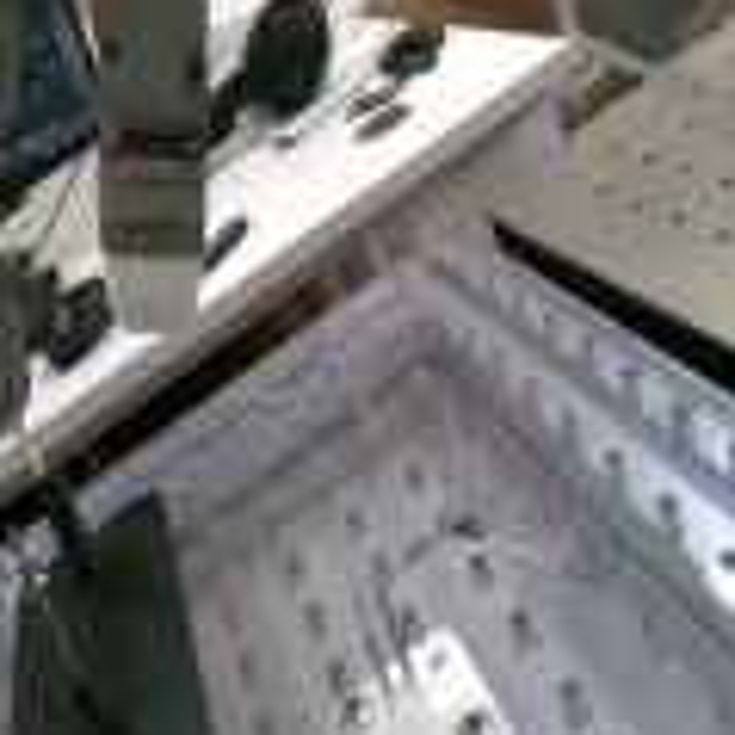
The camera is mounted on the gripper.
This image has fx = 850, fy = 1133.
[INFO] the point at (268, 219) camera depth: 0.782 metres
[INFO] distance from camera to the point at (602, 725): 0.215 metres
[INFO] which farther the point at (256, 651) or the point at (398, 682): the point at (256, 651)
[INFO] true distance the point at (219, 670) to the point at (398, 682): 0.073 metres
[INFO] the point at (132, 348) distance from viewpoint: 0.702 metres
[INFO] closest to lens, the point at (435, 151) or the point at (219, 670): the point at (219, 670)
